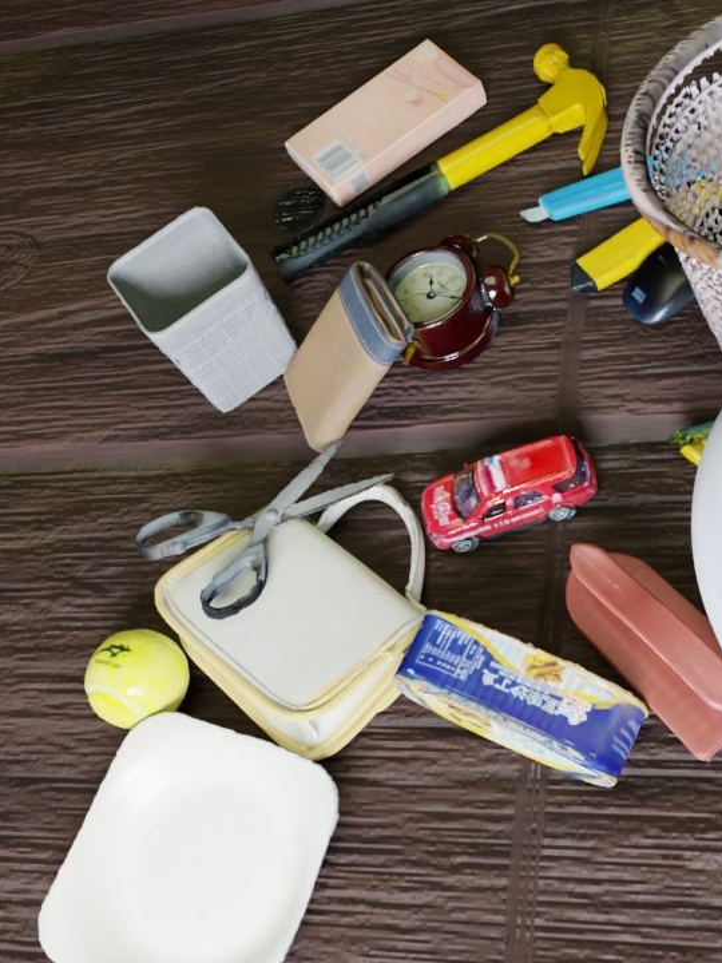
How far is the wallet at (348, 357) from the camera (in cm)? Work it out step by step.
Opposite edges: (390, 289), (300, 423)
Physical size ≈ 11.6 cm
Size in pixels = √((390 − 300)² + (423 − 289)²) = 161 px
Focal length ≈ 1230 px
Depth = focal length × physical size / size in pixels = 1230 × 11.6 / 161 = 88.6 cm
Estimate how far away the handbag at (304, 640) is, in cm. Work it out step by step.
Opposite edges: (208, 677), (414, 512)
Physical size ≈ 17.4 cm
Size in pixels = √((414 − 208)² + (677 − 512)²) = 264 px
Depth = focal length × physical size / size in pixels = 1230 × 17.4 / 264 = 81.1 cm
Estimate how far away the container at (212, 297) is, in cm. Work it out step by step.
Opposite edges: (153, 234), (262, 389)
Physical size ≈ 14.1 cm
Size in pixels = √((262 − 153)² + (389 − 234)²) = 189 px
Depth = focal length × physical size / size in pixels = 1230 × 14.1 / 189 = 91.8 cm
